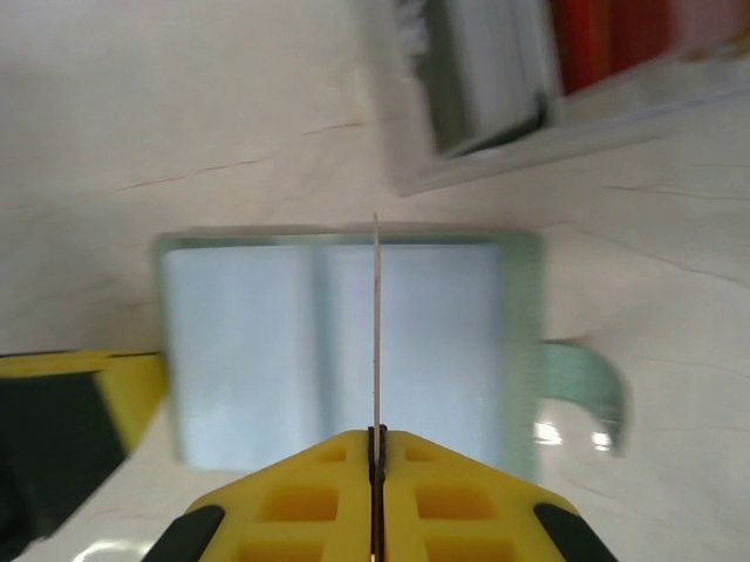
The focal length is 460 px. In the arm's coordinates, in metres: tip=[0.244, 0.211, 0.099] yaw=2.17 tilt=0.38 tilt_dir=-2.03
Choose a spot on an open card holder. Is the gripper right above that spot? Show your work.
Open card holder: at (259, 353)
Where the gripper would land: (420, 343)
Error right in the image: about -0.068 m
Error up in the image: about -0.007 m
Image right, in the arm's axes = (cos(yaw), sin(yaw)) = (cos(2.17), sin(2.17)) = (-0.564, 0.826)
Image up, in the arm's axes = (-sin(yaw), cos(yaw)) = (-0.826, -0.564)
Move = error right * image right + error up * image up = -0.068 * (-0.564, 0.826) + (-0.007) * (-0.826, -0.564) = (0.044, -0.052) m
New position = tip + move = (0.244, 0.211) + (0.044, -0.052) = (0.288, 0.159) m
Distance to move = sqrt(0.044^2 + (-0.052)^2) = 0.068 m
Lined up (within 0.02 m)? 0.068 >= 0.02, so no
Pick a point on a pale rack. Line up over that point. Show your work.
Pale rack: at (492, 70)
Where the gripper would land: (420, 343)
Error right in the image: about 0.023 m
Error up in the image: about 0.082 m
Image right, in the arm's axes = (cos(yaw), sin(yaw)) = (cos(2.17), sin(2.17)) = (-0.564, 0.826)
Image up, in the arm's axes = (-sin(yaw), cos(yaw)) = (-0.826, -0.564)
Move = error right * image right + error up * image up = 0.023 * (-0.564, 0.826) + 0.082 * (-0.826, -0.564) = (-0.081, -0.027) m
New position = tip + move = (0.244, 0.211) + (-0.081, -0.027) = (0.163, 0.184) m
Distance to move = sqrt((-0.081)^2 + (-0.027)^2) = 0.085 m
Already lined up (within 0.02 m)? 0.085 >= 0.02, so no
